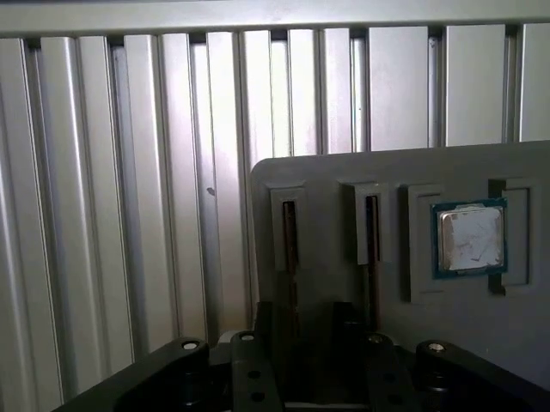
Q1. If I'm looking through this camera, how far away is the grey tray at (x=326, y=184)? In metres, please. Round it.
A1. about 0.17 m

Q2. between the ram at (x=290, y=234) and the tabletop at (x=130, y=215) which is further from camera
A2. the tabletop

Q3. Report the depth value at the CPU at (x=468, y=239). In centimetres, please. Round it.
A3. about 16 cm

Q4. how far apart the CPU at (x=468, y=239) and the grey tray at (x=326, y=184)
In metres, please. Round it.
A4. about 0.07 m

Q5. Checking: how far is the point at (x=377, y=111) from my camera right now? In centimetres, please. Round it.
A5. about 17 cm

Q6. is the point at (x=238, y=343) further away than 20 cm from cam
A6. no

